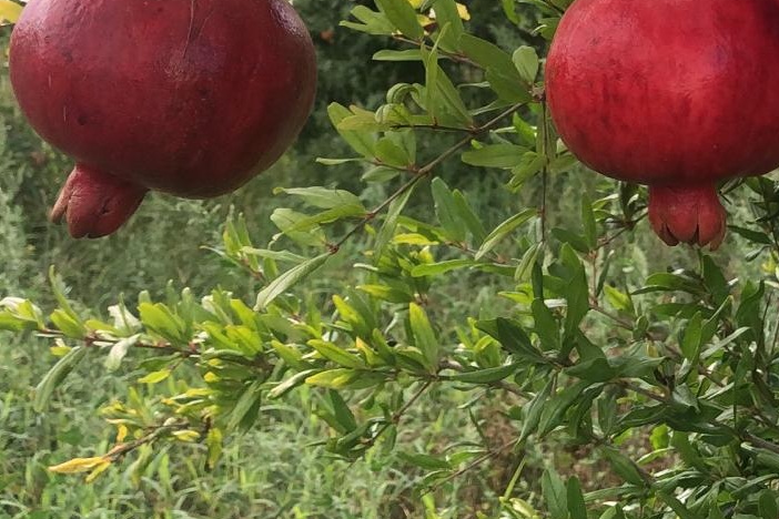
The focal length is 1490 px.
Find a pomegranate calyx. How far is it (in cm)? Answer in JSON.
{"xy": [95, 202], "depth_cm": 52.7}
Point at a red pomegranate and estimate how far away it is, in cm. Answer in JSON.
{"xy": [159, 80], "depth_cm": 49.7}
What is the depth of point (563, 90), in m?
0.445
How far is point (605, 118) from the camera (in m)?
0.434
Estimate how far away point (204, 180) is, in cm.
51.9
